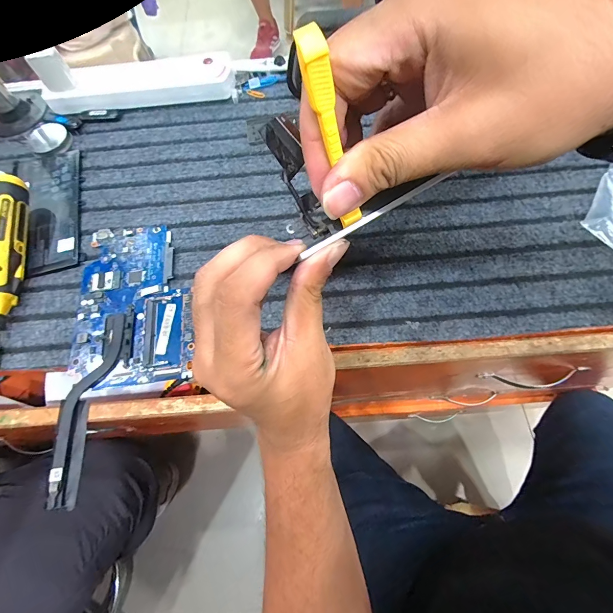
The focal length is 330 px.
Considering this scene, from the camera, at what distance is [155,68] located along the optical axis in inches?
18.78

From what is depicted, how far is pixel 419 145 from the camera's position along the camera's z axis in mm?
128

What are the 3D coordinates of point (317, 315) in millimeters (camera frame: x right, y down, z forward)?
(6, 5, 177)

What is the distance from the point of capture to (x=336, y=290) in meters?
0.35

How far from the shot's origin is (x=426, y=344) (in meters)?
0.33

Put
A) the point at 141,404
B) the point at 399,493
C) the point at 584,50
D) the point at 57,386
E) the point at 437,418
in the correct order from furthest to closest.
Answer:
the point at 437,418 → the point at 399,493 → the point at 57,386 → the point at 141,404 → the point at 584,50

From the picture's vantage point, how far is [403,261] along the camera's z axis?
0.36m

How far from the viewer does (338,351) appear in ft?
1.08

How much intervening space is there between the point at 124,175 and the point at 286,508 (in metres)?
0.44

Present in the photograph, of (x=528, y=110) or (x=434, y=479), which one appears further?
(x=434, y=479)

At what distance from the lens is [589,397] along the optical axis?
63.6 cm

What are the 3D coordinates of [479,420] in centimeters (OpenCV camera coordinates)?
(52.7, 34.7, 100.9)

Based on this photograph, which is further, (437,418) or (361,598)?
(437,418)

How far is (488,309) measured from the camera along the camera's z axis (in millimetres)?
336

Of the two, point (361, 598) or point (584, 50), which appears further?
point (361, 598)

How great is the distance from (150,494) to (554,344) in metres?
0.60

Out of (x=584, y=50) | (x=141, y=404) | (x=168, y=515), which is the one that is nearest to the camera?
(x=584, y=50)

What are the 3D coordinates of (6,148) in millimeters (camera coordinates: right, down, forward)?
(-420, -221, 465)

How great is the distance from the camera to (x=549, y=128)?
0.374 ft

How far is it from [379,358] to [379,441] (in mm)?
756

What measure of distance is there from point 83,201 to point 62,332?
17.7 centimetres

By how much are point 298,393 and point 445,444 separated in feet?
3.22

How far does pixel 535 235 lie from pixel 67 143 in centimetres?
61.1
